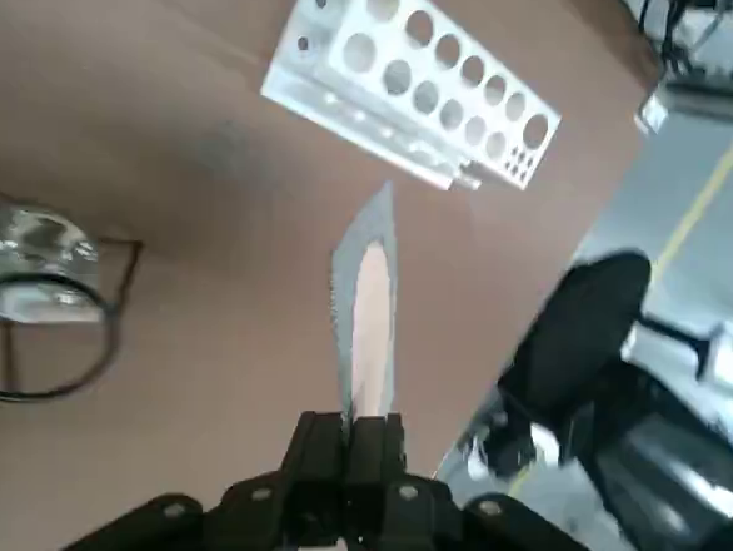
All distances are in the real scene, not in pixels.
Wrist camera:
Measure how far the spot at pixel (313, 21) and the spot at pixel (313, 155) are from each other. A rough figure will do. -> around 10 cm
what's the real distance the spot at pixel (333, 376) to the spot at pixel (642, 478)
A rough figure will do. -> around 132 cm
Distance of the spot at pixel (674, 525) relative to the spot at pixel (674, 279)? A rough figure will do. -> around 162 cm
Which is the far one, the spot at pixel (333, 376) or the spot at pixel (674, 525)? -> the spot at pixel (674, 525)
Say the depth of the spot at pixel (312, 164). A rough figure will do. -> around 43 cm
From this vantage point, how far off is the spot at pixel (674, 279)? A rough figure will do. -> around 256 cm
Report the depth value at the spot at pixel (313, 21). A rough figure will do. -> around 37 cm
